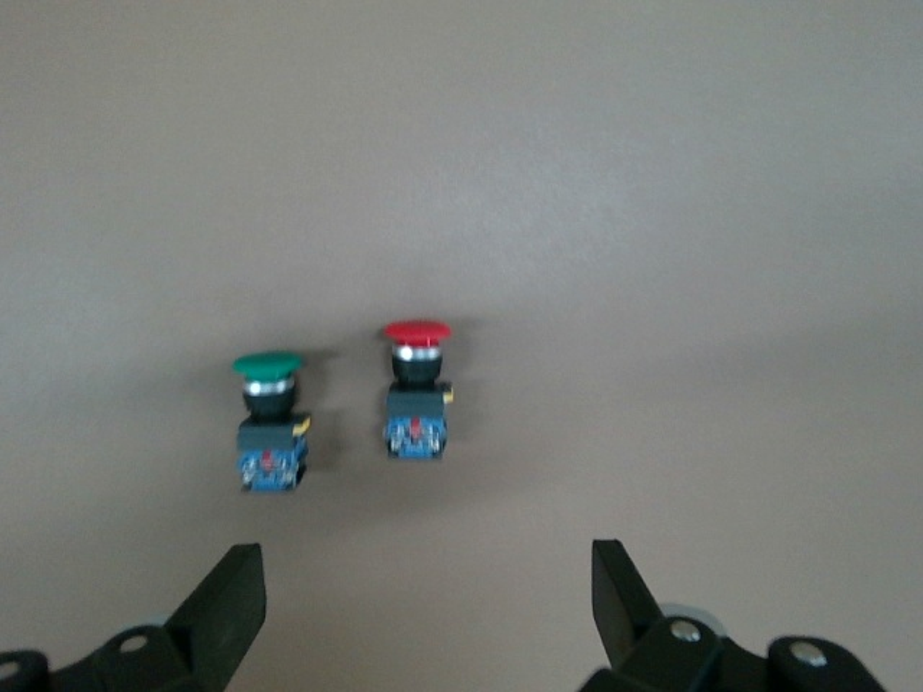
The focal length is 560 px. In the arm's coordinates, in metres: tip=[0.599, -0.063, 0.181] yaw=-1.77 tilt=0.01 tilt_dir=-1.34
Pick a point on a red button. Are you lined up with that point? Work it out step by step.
Red button: pixel (414, 388)
Where the gripper would land: (440, 420)
Gap right in the image ≈ -0.015 m
Gap up in the image ≈ 0.017 m
Image right, in the arm's axes = (cos(yaw), sin(yaw)) = (cos(-1.77), sin(-1.77)) = (-0.198, -0.980)
Image up, in the arm's axes = (-sin(yaw), cos(yaw)) = (0.980, -0.198)
Move = gap right · image right + gap up · image up = -0.015 · (-0.198, -0.980) + 0.017 · (0.980, -0.198) = (0.020, 0.011) m
New position = tip + move = (0.599, -0.063) + (0.020, 0.011) = (0.619, -0.052) m
Length of the move = √(0.020² + 0.011²) = 0.023 m
Lined up (within 0.02 m)? 0.023 ≥ 0.02, so no
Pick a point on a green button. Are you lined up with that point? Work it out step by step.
Green button: pixel (270, 417)
Where the gripper would land: (440, 420)
Gap right in the image ≈ -0.099 m
Gap up in the image ≈ 0.002 m
Image right, in the arm's axes = (cos(yaw), sin(yaw)) = (cos(-1.77), sin(-1.77)) = (-0.198, -0.980)
Image up, in the arm's axes = (-sin(yaw), cos(yaw)) = (0.980, -0.198)
Move = gap right · image right + gap up · image up = -0.099 · (-0.198, -0.980) + 0.002 · (0.980, -0.198) = (0.022, 0.097) m
New position = tip + move = (0.599, -0.063) + (0.022, 0.097) = (0.621, 0.034) m
Length of the move = √(0.022² + 0.097²) = 0.099 m
Lined up (within 0.02 m)? 0.099 ≥ 0.02, so no
